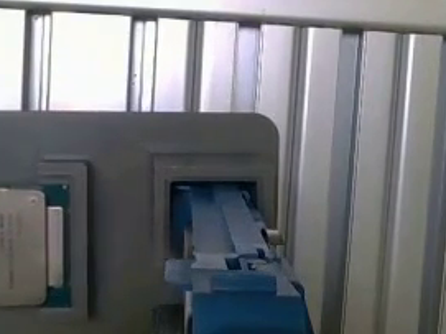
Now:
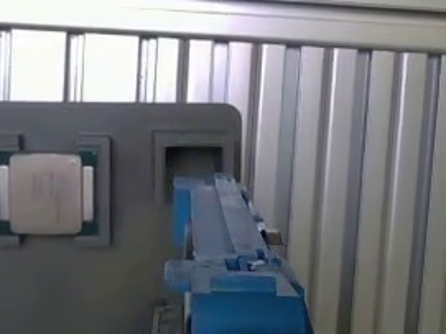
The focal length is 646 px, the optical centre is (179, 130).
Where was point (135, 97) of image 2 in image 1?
[126, 104]
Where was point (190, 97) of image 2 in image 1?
[204, 104]
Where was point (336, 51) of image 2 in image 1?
[412, 39]
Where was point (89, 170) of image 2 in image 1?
[58, 212]
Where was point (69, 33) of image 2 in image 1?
[30, 12]
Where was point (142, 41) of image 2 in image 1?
[135, 24]
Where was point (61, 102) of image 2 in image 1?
[19, 112]
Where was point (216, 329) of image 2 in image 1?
on the gripper
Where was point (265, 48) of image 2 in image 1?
[312, 34]
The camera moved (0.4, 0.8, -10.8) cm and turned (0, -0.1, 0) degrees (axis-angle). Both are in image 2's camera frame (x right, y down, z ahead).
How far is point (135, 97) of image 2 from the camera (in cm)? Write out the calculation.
Match in image 1: (126, 104)
Lens distortion: small
Corrected for the turn = (126, 104) rotated by (0, 0.1, 0) degrees = (127, 104)
Parallax in x = 127 - 135 = -8 px, too small to triangulate
Depth ≈ 35.4 cm
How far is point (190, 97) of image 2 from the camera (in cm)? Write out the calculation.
Match in image 1: (204, 104)
Lens distortion: small
Corrected for the turn = (204, 104) rotated by (0, 0.1, 0) degrees = (205, 104)
Parallax in x = 205 - 190 = 15 px
Pixels from centre = 205 - 179 = 26 px
Depth = (focal length × move right - pixels from centre × move ahead) / parallax = (646 × 0.4 - 26 × (-10.8)) / 15 = (258.4 - (-280.8)) / 15 = 539.2 / 15 = 35.9 cm
